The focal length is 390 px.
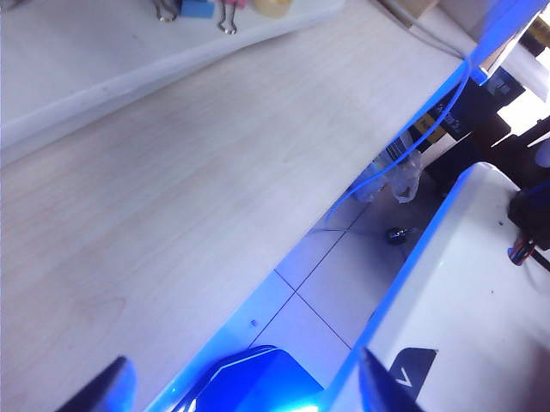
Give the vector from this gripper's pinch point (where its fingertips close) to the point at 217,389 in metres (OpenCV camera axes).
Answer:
(-0.126, 0.344, 0.726)

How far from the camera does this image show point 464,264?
36.1 centimetres

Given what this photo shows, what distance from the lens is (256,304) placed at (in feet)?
3.40

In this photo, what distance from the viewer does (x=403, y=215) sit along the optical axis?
1425 millimetres

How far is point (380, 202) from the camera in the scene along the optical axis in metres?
1.40

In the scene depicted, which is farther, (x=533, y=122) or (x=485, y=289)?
(x=533, y=122)

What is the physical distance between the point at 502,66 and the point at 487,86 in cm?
6.4

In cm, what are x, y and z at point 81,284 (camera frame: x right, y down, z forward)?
(-12.1, 4.7, 23.6)

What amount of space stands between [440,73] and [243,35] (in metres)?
0.33

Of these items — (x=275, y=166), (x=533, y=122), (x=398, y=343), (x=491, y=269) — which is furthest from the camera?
(x=533, y=122)

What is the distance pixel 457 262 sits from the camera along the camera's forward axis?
0.36 m

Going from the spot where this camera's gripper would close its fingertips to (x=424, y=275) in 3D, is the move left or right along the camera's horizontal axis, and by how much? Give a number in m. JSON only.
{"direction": "right", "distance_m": 0.133}

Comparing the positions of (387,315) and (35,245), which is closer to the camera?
(35,245)

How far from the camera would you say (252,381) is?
83.3 cm

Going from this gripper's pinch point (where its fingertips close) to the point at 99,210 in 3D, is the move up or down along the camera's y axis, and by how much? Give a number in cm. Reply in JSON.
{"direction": "up", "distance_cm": 3.6}

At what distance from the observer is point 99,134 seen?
283mm

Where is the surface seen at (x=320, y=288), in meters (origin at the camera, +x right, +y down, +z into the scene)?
(0.113, 0.240, 1.141)

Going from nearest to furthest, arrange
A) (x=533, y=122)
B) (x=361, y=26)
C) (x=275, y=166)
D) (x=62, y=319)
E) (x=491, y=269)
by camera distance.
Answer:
(x=62, y=319) → (x=275, y=166) → (x=491, y=269) → (x=361, y=26) → (x=533, y=122)

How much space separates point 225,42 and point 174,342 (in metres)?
0.22

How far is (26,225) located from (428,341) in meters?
0.29

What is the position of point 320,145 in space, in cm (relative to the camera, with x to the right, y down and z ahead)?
(3.6, -5.9, 37.3)

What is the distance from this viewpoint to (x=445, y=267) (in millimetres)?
351

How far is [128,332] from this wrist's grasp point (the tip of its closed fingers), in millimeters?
168

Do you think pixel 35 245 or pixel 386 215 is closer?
pixel 35 245

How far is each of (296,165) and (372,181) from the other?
3.220ft

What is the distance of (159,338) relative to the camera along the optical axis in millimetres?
242

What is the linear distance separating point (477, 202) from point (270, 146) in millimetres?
232
